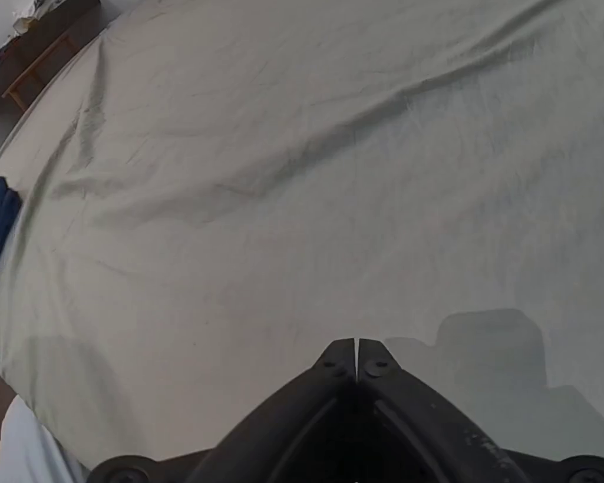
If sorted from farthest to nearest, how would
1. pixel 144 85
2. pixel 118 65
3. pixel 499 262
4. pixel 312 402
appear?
pixel 118 65
pixel 144 85
pixel 499 262
pixel 312 402

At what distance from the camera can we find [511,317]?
0.451 feet

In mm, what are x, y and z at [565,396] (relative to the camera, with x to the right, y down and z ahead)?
(114, 76, 109)

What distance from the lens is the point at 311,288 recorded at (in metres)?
0.188

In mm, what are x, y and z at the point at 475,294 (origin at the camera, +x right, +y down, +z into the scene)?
(85, 28, 150)

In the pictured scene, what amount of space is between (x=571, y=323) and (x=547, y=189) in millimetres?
81

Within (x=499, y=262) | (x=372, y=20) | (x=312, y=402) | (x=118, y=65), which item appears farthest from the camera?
(x=118, y=65)

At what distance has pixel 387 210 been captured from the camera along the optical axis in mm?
193

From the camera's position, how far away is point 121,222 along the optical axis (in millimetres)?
288

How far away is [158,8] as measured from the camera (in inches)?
32.69

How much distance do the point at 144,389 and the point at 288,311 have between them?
11.6cm

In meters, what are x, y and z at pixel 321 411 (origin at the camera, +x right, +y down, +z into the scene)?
(0.003, 0.039, 0.071)

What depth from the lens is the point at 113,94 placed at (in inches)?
19.55

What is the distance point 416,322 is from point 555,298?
7.2cm

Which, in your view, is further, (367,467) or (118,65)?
(118,65)

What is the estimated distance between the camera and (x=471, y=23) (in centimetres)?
25.6

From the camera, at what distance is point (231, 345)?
0.190m

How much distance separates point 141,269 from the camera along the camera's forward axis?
24.9 cm

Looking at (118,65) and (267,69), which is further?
(118,65)

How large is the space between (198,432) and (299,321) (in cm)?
9.1

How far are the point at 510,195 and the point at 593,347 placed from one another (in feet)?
0.320

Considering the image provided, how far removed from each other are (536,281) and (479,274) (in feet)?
0.100

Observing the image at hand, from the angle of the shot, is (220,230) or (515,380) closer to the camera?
(515,380)
